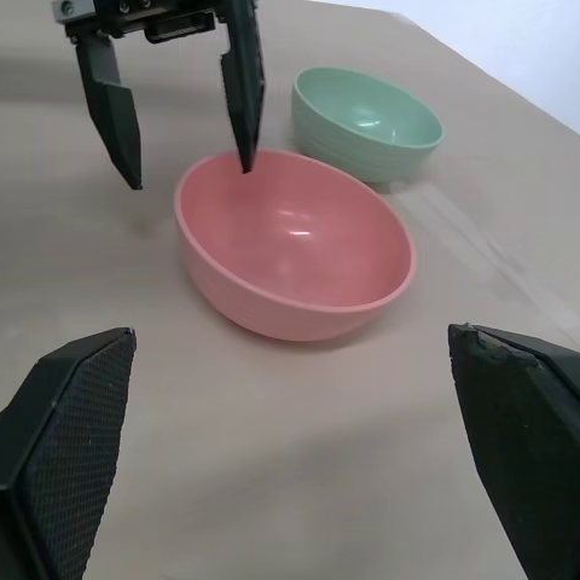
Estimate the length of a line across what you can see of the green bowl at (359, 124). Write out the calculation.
True size: about 11.2 cm
Edges: (293, 92), (426, 156)
Size in the image = sqrt((426 - 293)^2 + (156 - 92)^2) = 148 px
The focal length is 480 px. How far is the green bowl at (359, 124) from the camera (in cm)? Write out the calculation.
Distance from the camera = focal length * true size / size in the image = 480 * 11.2 / 148 = 36.3 cm
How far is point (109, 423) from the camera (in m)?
0.085
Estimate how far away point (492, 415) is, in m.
0.081
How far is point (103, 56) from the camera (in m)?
0.229
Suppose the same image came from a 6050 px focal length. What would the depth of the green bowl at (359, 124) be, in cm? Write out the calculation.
Distance from the camera = focal length * true size / size in the image = 6050 * 11.2 / 148 = 457.8 cm
